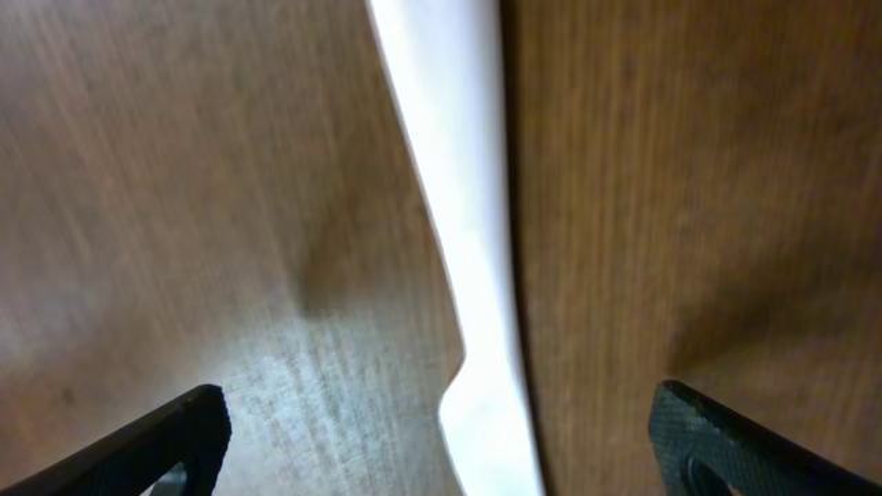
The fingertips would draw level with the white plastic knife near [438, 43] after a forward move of 0.9 in.
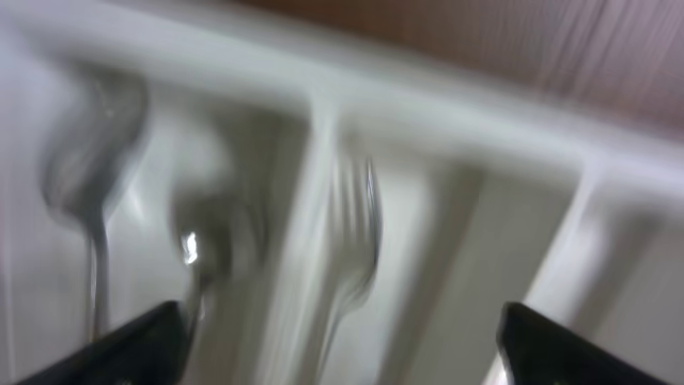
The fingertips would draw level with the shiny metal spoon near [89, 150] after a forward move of 2.8 in.
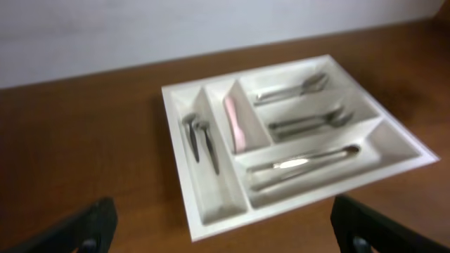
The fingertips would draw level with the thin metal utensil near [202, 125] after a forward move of 14.6 in.
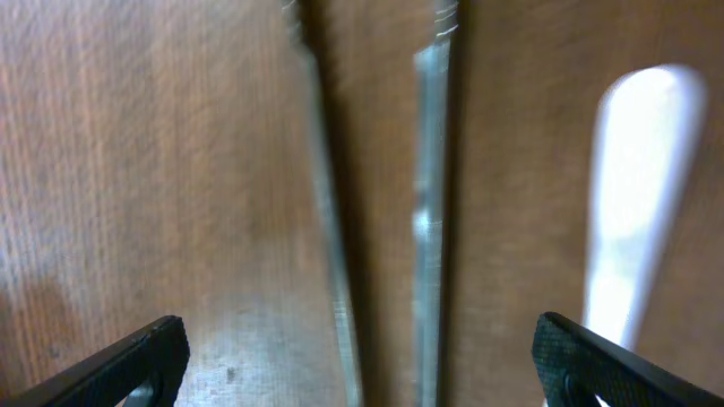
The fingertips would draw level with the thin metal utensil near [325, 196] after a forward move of 1.3 in.
